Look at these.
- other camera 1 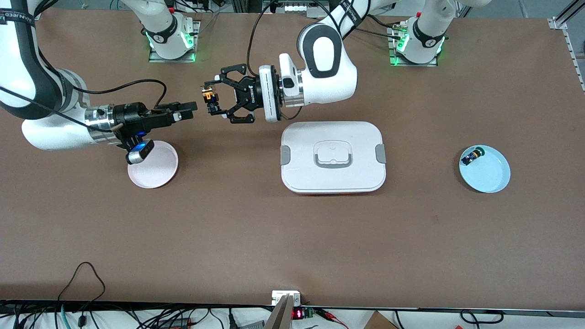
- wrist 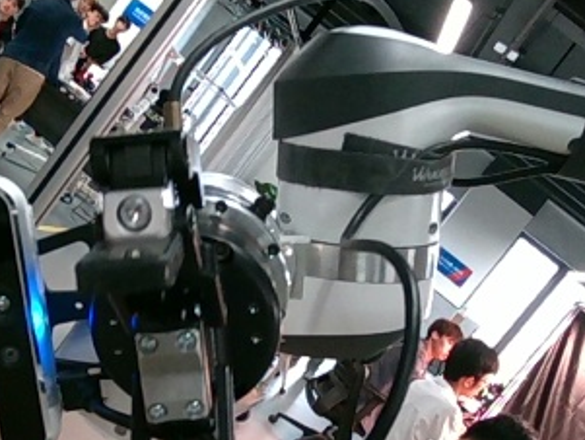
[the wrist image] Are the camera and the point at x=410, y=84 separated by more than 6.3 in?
yes

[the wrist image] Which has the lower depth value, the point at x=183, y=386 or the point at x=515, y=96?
the point at x=183, y=386

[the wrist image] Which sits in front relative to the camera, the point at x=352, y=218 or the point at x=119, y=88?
the point at x=352, y=218

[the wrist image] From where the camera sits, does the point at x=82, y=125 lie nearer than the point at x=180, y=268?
no

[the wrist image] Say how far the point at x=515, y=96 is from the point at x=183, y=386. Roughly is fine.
9 in

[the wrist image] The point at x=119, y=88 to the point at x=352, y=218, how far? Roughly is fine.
33 in

